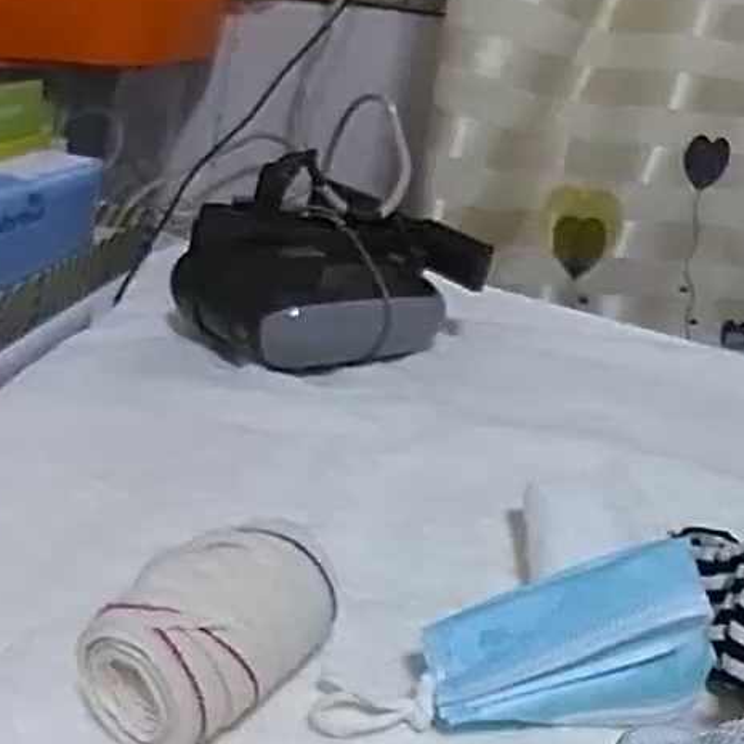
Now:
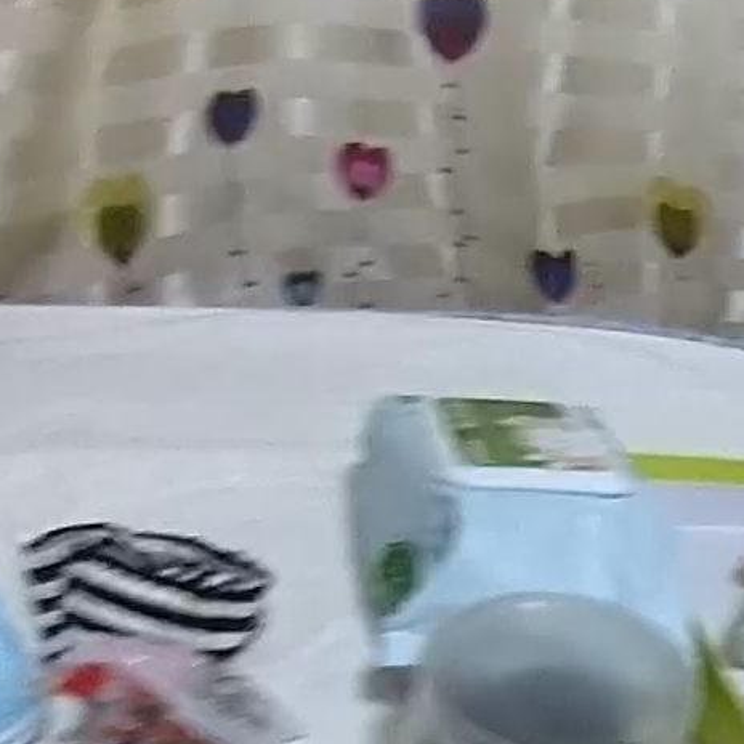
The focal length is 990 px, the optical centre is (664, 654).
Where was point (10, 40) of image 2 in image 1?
[507, 31]
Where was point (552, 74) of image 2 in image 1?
out of view
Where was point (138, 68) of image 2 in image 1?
[623, 91]
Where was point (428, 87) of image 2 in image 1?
out of view
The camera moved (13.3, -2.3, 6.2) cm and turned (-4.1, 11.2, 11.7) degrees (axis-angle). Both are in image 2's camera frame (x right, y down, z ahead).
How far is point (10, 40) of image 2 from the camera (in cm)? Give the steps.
In image 1: (507, 31)
Lens distortion: too large to triangulate
Depth by eye: about 45.7 cm
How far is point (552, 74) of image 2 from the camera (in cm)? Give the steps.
In image 1: out of view, so can't triangulate
Depth by eye: about 66.2 cm
